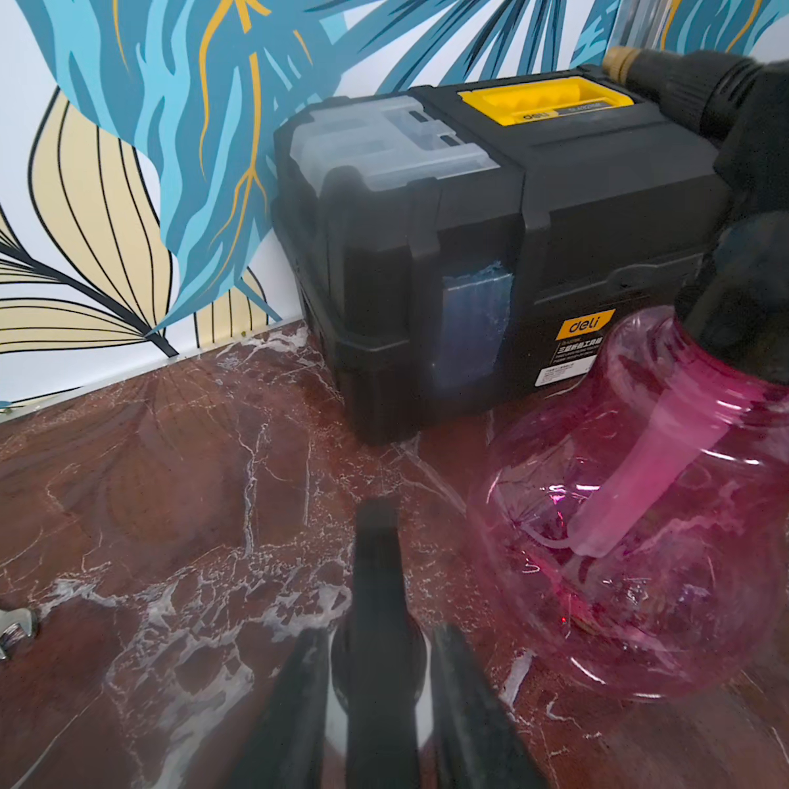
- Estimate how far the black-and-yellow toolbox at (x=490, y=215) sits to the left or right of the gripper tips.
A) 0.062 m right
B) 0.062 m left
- A)
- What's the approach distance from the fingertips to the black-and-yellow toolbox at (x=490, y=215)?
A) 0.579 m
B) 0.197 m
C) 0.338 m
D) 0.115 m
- B)
